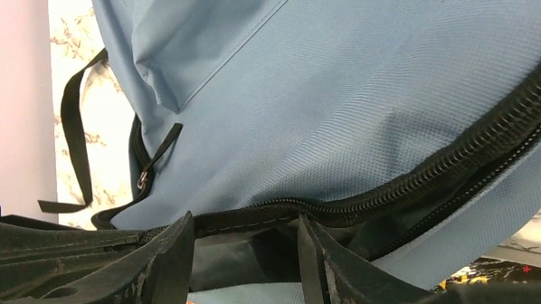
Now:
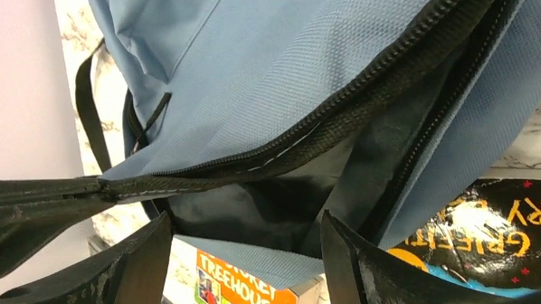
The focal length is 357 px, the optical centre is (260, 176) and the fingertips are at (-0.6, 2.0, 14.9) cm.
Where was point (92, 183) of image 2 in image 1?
[132, 235]
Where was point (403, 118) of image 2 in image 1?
[433, 200]
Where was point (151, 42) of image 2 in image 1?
[168, 73]
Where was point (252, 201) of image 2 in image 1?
[253, 252]
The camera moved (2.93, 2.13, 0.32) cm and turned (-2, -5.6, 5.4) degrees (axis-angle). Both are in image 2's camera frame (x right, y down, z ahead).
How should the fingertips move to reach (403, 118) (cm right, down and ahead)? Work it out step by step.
Match in image 1: (433, 200)
Lens distortion: small
With the camera's turn undone = (433, 200) rotated by (2, 5.6, -5.4) degrees = (479, 170)
Disparity in x = 479 − 403 = 76 px
Pixels from centre = 479 − 260 = 219 px
Depth = (focal length × move right − pixels from centre × move ahead) / disparity = (357 × 2.93 − 219 × 0.32) / 76 = (1046.01 − 70.08) / 76 = 975.93 / 76 = 12.8 cm
Right of the camera = (x − centre x) × depth / focal length = (403 − 260) × 12.8 / 357 = 5.1 cm
Down from the camera = (y − centre y) × depth / focal length = (118 − 176) × 12.8 / 357 = -2.1 cm
From the fingertips = (right, down, depth) − fingertips = (5.1, -2.1, 12.8) − (-0.6, 2.0, 14.9) = (5.7, -4.1, -2.1) cm
Would the fingertips close on that exact spot? no
